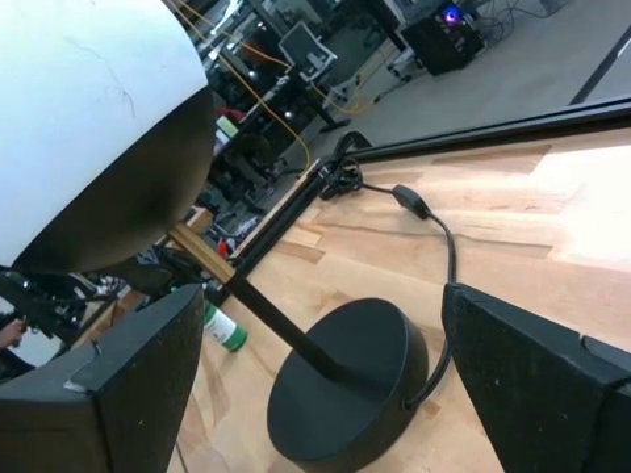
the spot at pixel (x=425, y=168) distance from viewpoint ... 22.2 in
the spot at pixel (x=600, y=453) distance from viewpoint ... 2.6 in
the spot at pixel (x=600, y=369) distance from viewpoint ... 2.7 in
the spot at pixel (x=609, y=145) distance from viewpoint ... 14.1 in
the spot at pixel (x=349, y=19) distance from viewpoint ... 181.5 in
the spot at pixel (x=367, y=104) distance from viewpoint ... 188.8 in
